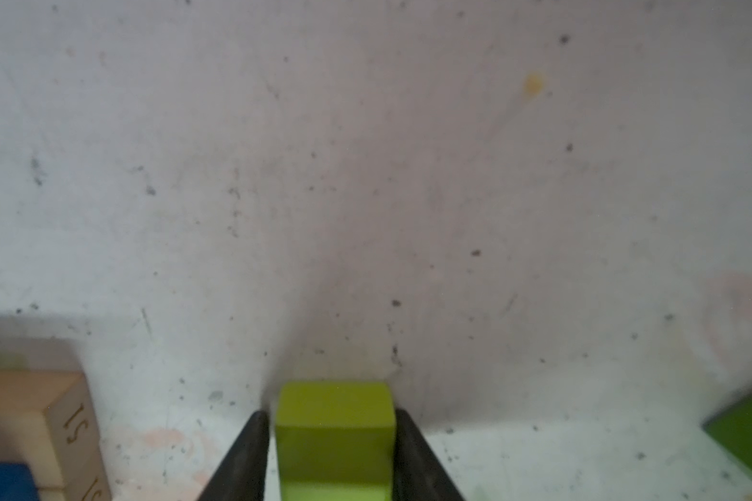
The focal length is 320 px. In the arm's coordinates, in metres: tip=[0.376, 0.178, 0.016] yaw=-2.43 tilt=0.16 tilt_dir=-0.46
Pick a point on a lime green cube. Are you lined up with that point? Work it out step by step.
Lime green cube: at (333, 439)
Spot straight below the gripper: (324, 431)
Error right in the image ≈ 0.003 m
Error up in the image ≈ 0.011 m (measured in the arm's xy plane; from this camera angle, the point appears below the landing spot)
Image right, in the arm's axes = (cos(yaw), sin(yaw)) = (cos(-2.43), sin(-2.43)) = (-0.757, -0.653)
Image up, in the arm's axes = (-sin(yaw), cos(yaw)) = (0.653, -0.757)
Move = error right × image right + error up × image up = 0.003 × (-0.757, -0.653) + 0.011 × (0.653, -0.757) = (0.005, -0.010) m
New position = tip + move = (0.376, 0.178) + (0.005, -0.010) = (0.381, 0.168) m
Length of the move = √(0.005² + (-0.010)²) = 0.011 m
Lined up (within 0.02 m)? 0.011 < 0.02, so yes
